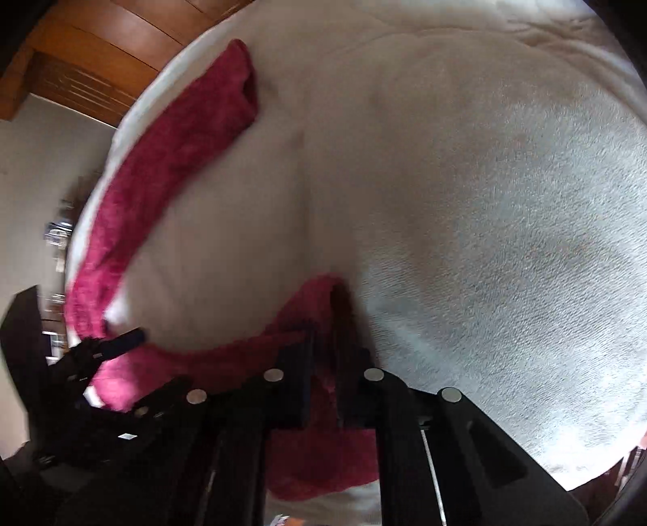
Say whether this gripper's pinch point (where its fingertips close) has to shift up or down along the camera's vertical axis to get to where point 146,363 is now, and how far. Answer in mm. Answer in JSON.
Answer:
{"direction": "down", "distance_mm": 78}

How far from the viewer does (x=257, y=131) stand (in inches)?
8.08

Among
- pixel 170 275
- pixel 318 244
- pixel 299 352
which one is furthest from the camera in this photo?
pixel 170 275

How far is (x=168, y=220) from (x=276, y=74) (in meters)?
0.20

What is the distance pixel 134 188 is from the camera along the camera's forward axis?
0.29 meters

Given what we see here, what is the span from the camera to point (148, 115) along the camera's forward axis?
332mm

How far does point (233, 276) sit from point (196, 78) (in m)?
0.31

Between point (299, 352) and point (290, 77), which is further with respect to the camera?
point (290, 77)

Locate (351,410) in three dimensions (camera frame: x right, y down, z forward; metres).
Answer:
(0.010, 0.047, 0.071)

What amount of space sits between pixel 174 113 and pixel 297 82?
206mm

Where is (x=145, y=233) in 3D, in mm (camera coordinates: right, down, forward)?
(-239, -44, 278)

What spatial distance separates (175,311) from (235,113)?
0.708ft

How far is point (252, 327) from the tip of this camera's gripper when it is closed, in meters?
0.08

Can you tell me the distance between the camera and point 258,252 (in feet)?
0.64

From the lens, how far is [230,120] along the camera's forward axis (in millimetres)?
205

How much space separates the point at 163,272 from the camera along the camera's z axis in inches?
9.94

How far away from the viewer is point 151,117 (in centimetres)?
32.1

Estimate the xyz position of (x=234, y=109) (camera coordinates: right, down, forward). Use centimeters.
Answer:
(-8.5, -15.4, 20.1)

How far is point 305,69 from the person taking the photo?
0.591 feet

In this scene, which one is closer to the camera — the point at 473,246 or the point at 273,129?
the point at 473,246

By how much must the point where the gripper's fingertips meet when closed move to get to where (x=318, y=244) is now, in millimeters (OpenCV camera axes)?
(-3, -51, 41)

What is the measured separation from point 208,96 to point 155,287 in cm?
24.4

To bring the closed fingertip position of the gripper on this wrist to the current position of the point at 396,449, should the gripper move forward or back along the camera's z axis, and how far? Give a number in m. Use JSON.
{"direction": "back", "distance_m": 0.080}

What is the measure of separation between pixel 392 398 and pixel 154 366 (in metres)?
0.27

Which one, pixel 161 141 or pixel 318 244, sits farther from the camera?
pixel 161 141

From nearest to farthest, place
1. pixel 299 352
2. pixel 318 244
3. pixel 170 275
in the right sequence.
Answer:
pixel 299 352 → pixel 318 244 → pixel 170 275

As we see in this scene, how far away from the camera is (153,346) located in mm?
251
